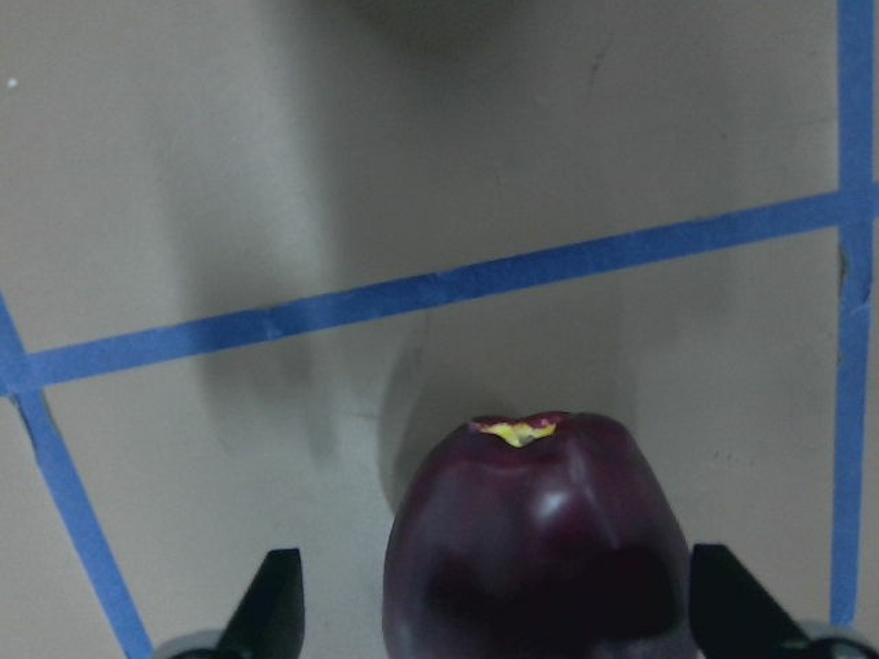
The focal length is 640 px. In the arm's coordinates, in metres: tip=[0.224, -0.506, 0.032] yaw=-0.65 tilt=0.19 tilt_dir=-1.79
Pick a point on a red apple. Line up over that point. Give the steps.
Red apple: at (539, 548)
Spot straight below the gripper: (492, 560)
Gap right in the picture ≈ 0.010 m
Gap up in the picture ≈ 0.010 m
Picture right, in the arm's axes = (cos(yaw), sin(yaw)) = (cos(-0.65), sin(-0.65)) = (0.796, -0.605)
Picture up, in the arm's axes = (-sin(yaw), cos(yaw)) = (0.605, 0.796)
Move = gap right × picture right + gap up × picture up = 0.010 × (0.796, -0.605) + 0.010 × (0.605, 0.796) = (0.014, 0.002) m
Target = tip + move = (0.224, -0.506) + (0.014, 0.002) = (0.238, -0.504) m
Length of the move = √(0.014² + 0.002²) = 0.014 m
Lined up before the move (within 0.02 m)? 0.014 < 0.02, so yes
